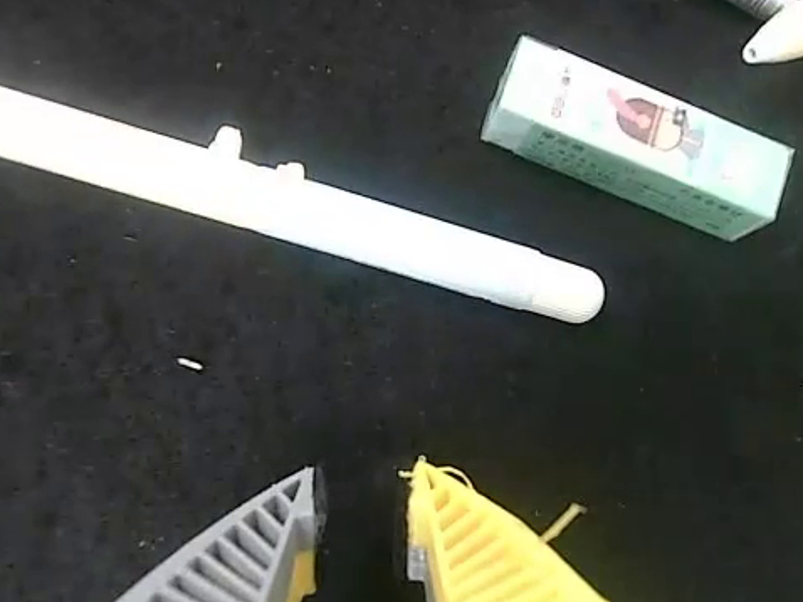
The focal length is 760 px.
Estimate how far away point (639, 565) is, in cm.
14.6
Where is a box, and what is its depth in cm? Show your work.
Location: (570, 115)
Endpoints: (500, 86), (779, 203)
Size in the image = √((779 − 500)² + (203 − 86)²) = 303 px
Physical size ≈ 5.9 cm
Depth = focal length × physical size ÷ size in the image = 760 × 5.9 ÷ 303 = 14.8 cm
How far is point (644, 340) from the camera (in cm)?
15.4
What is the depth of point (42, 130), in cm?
13.6
